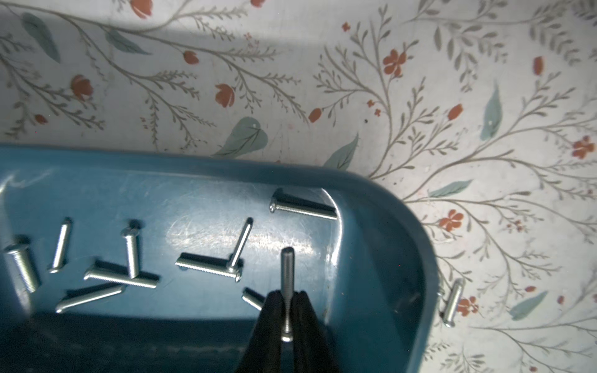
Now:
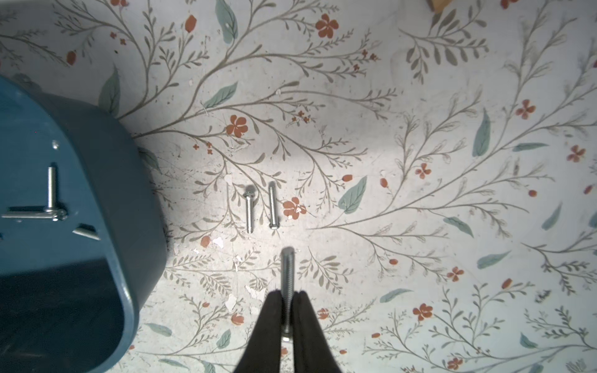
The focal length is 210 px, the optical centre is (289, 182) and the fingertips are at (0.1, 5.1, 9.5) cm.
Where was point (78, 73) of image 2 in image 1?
[315, 132]
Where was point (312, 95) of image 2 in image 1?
[536, 208]
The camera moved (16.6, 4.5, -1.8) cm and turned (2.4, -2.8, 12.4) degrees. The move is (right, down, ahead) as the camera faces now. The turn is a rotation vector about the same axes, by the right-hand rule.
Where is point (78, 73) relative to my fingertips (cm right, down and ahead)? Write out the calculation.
In image 1: (315, 132)
Lens distortion: small
With the camera's turn undone = (315, 132) rotated by (-2.4, 2.8, -12.4) degrees = (315, 135)
Disparity in x = 315 - 78 = 237 px
Pixels from centre = 315 - 289 = 26 px
Depth = (focal length * move right - pixels from centre * move ahead) / disparity = (210 * 16.6 - 26 * (-1.8)) / 237 = (3486 - (-46.8)) / 237 = 3532.8 / 237 = 14.9 cm
Right of the camera ≈ -15.1 cm
Down from the camera ≈ -7.3 cm
From the fingertips = (right, down, depth) - fingertips = (-15.1, -7.3, 14.9) - (0.1, 5.1, 9.5) = (-15.2, -12.4, 5.4) cm
Would closing now pinch that exact spot? no
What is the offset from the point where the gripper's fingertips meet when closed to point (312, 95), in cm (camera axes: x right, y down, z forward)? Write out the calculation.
In image 1: (536, 208)
Lens distortion: small
With the camera's turn undone = (536, 208) rotated by (-2.4, 2.8, -12.4) degrees = (563, 160)
Disparity in x = 563 - 312 = 251 px
Pixels from centre = 563 - 289 = 274 px
Depth = (focal length * move right - pixels from centre * move ahead) / disparity = (210 * 16.6 - 274 * (-1.8)) / 251 = (3486 - (-493.2)) / 251 = 3979.2 / 251 = 15.9 cm
Right of the camera ≈ 1.7 cm
Down from the camera ≈ -6.2 cm
From the fingertips = (right, down, depth) - fingertips = (1.7, -6.2, 15.9) - (0.1, 5.1, 9.5) = (1.6, -11.3, 6.4) cm
Would closing now pinch that exact spot? no
